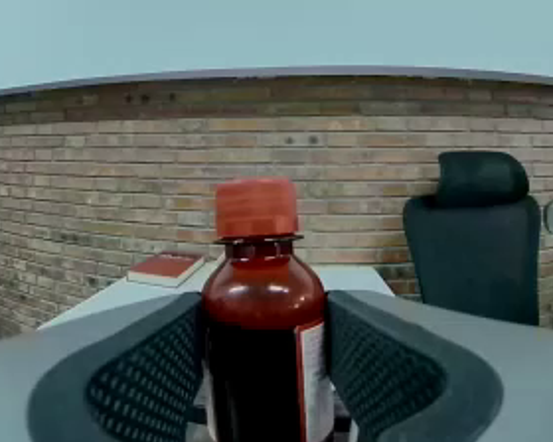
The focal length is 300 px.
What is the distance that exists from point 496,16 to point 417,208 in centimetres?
72.2

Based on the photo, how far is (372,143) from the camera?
38.58 inches

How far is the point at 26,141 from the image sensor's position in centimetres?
105.6

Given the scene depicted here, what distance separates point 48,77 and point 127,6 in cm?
42.1

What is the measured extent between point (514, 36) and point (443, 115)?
382 millimetres

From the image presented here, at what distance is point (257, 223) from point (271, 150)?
94.0cm

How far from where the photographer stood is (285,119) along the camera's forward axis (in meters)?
0.984

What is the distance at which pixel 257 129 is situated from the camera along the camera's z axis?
3.266ft

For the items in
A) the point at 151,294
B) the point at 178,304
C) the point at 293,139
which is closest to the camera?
the point at 178,304

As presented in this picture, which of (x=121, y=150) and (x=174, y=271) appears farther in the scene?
(x=121, y=150)

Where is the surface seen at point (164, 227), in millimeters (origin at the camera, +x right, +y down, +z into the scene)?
(-409, 35, 1069)

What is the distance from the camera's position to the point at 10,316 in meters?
1.209

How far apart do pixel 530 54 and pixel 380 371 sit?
4.034 feet

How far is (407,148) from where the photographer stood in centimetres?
97.6

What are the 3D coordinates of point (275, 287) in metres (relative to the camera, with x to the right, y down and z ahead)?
(0.000, 0.021, 0.097)

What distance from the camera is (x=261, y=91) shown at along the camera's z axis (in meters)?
0.972

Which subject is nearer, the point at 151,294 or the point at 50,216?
the point at 151,294

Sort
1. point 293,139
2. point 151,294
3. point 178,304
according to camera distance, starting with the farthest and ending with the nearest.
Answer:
point 293,139 → point 151,294 → point 178,304

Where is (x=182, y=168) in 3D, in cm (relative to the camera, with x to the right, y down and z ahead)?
(-33.9, -18.2, 103.2)

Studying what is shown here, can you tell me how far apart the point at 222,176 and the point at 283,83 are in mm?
395

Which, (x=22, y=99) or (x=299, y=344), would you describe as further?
(x=22, y=99)

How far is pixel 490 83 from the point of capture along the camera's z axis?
913 millimetres

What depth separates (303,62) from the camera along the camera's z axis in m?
0.813
